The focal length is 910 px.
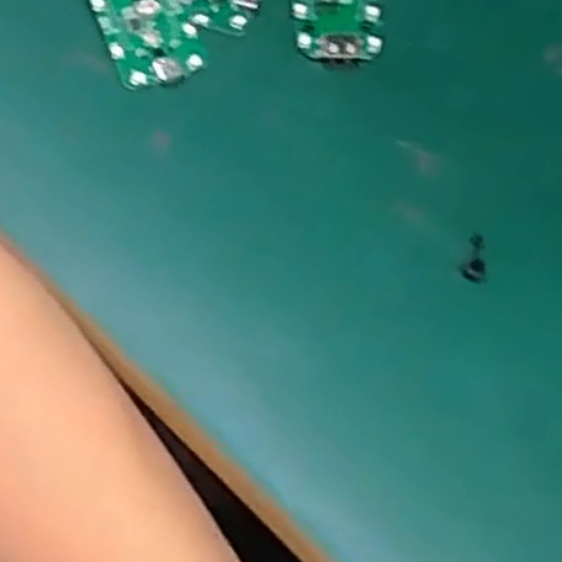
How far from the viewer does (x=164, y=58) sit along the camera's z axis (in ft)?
1.026

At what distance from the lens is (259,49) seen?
0.327 metres

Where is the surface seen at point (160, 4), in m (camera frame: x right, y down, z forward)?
(-0.043, -0.100, 0.321)

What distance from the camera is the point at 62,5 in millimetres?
321

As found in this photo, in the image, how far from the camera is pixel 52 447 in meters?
0.243

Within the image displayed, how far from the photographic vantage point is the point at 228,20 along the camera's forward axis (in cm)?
32.9

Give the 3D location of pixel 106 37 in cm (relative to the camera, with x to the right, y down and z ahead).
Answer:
(-6.2, -8.6, 31.4)

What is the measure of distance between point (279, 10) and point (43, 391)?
169mm

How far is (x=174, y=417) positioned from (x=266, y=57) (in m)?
0.137

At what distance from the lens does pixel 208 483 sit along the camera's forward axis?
0.271m

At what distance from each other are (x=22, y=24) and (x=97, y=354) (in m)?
0.133

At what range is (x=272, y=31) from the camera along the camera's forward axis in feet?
1.082

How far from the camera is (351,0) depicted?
33.8cm

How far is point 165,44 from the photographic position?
1.041 ft

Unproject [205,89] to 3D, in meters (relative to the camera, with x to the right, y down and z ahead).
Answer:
(-0.027, -0.068, 0.316)
